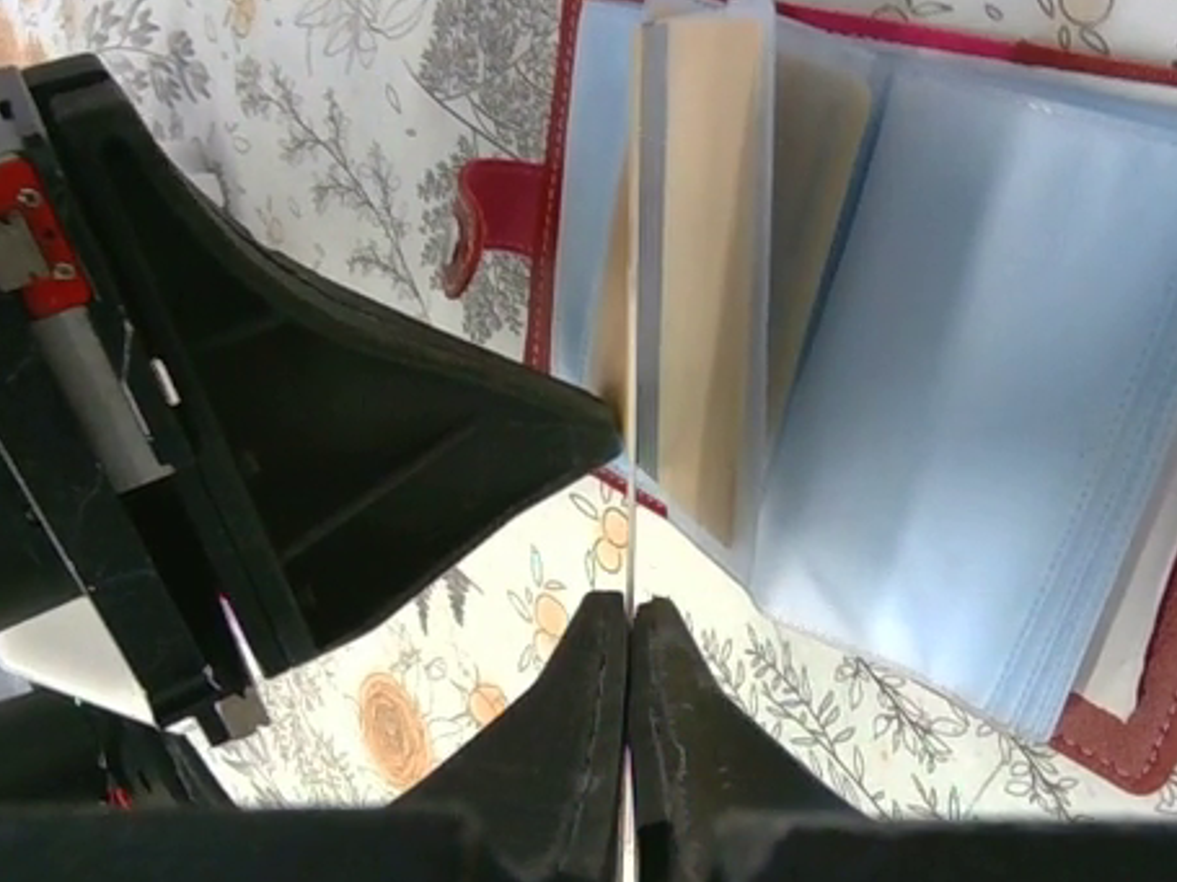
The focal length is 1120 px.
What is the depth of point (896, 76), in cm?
17.1
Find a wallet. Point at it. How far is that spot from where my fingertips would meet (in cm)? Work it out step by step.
Where the fingertips would meet: pixel (633, 619), depth ≈ 14.9 cm
Wallet: pixel (973, 409), depth ≈ 17.3 cm
Ahead = object depth − fingertip depth = 17.3 − 14.9 = 2.4 cm
Right of the fingertips ≈ 5.3 cm
Down from the fingertips ≈ -2.9 cm
Straight-line distance = √(ahead² + right² + down²) = √(2.4² + 5.3² + (-2.9)²) = 6.5 cm
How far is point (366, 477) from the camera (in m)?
0.203
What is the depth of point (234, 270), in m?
0.168
